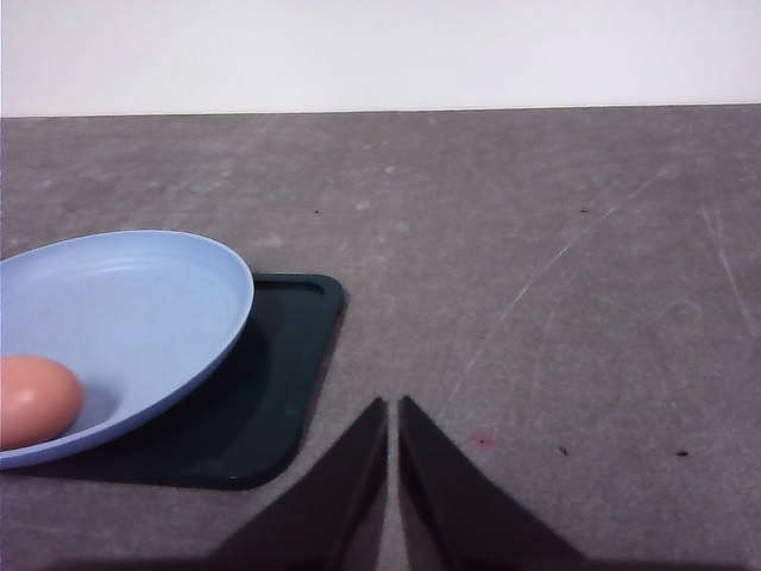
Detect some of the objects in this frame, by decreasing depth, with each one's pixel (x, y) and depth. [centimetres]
- light blue plate: [140, 318], 33.9 cm
- black tray: [244, 425], 26.8 cm
- brown egg: [41, 397], 24.4 cm

